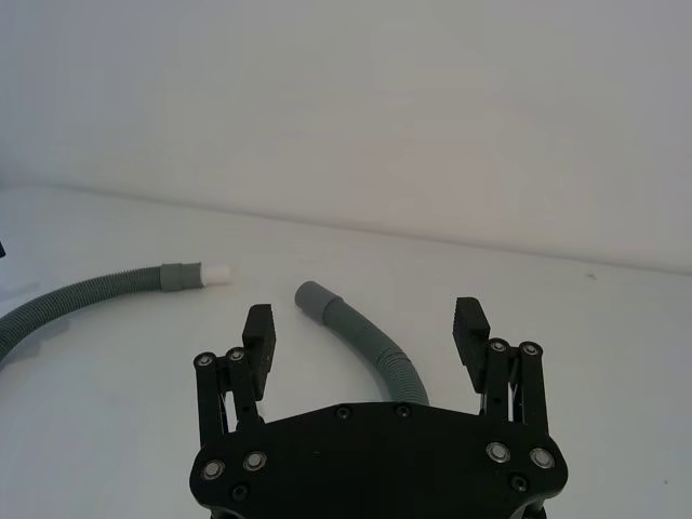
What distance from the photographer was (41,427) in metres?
0.258

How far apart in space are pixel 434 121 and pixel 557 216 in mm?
152

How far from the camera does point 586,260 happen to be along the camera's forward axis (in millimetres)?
424

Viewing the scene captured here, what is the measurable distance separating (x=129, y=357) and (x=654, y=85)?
0.466 m

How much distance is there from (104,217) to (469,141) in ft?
1.506

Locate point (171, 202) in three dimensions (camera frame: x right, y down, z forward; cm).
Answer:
(-24.4, -7.8, 58.6)

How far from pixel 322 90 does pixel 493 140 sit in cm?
17.7

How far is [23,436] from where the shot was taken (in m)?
0.253

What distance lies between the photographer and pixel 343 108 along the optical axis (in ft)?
1.426

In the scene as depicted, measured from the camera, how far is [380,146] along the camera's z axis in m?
0.442

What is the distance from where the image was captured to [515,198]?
0.420m

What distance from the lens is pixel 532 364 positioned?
0.144m

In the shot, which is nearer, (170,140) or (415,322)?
(415,322)

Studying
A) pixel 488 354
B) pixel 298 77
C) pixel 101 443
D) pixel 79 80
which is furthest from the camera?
pixel 79 80

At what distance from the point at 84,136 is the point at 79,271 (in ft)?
0.798

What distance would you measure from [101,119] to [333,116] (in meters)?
0.327

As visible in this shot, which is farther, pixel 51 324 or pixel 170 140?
pixel 170 140

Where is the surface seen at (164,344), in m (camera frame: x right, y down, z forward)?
(-0.145, 0.068, 0.335)

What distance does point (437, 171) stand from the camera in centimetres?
43.3

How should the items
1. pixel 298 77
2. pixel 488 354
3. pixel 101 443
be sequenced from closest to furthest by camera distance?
pixel 488 354
pixel 101 443
pixel 298 77

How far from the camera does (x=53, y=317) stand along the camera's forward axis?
1.148 ft

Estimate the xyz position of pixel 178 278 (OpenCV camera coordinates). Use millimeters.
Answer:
(-154, 18, 387)

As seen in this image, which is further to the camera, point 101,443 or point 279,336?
point 279,336
